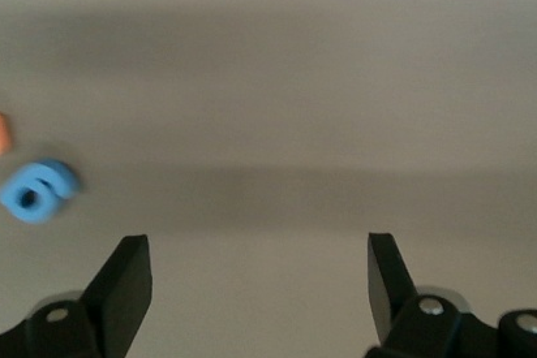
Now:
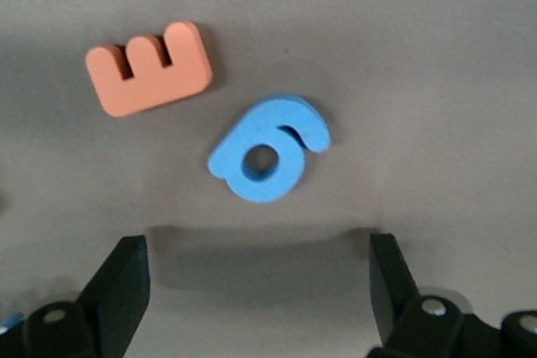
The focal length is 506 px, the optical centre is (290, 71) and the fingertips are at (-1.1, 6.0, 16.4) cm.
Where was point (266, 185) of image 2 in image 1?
[31, 212]
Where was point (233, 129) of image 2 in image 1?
[10, 178]
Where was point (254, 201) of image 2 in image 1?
[24, 220]
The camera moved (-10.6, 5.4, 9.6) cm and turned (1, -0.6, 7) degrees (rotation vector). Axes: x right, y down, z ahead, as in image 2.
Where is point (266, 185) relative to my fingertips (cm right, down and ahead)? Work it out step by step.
Match in image 1: (31, 212)
Lens distortion: small
Corrected for the turn = (31, 212) rotated by (-1, 0.6, -7) degrees = (56, 251)
Parallax in x = 56 - 266 = -210 px
Pixels from centre = 56 - 290 = -234 px
Depth = (focal length · move right - pixels from centre · move ahead) / parallax = (506 · (-10.6) - (-234) · 9.6) / (-210) = (-5363.6 - (-2246.4)) / (-210) = -3117.2 / (-210) = 14.8 cm
Right of the camera = (x - centre x) · depth / focal length = (266 - 290) · 14.8 / 506 = -0.7 cm
Down from the camera = (y - centre y) · depth / focal length = (185 - 71) · 14.8 / 506 = 3.3 cm
Offset = (right, down, depth) - fingertips = (-0.7, 3.3, 14.8) - (-1.1, 6.0, 16.4) = (0.4, -2.7, -1.6) cm
Would closing now pinch that exact spot? no
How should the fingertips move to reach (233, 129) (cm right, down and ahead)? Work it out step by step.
Match in image 1: (10, 178)
Lens distortion: small
Corrected for the turn = (10, 178) rotated by (-1, 0.6, -7) degrees = (31, 220)
Parallax in x = 31 - 233 = -202 px
Pixels from centre = 31 - 290 = -259 px
Depth = (focal length · move right - pixels from centre · move ahead) / parallax = (506 · (-10.6) - (-259) · 9.6) / (-202) = (-5363.6 - (-2486.4)) / (-202) = -2877.2 / (-202) = 14.2 cm
Right of the camera = (x - centre x) · depth / focal length = (233 - 290) · 14.2 / 506 = -1.6 cm
Down from the camera = (y - centre y) · depth / focal length = (129 - 71) · 14.2 / 506 = 1.6 cm
Offset = (right, down, depth) - fingertips = (-1.6, 1.6, 14.2) - (-1.1, 6.0, 16.4) = (-0.5, -4.4, -2.2) cm
Would closing now pinch that exact spot? no
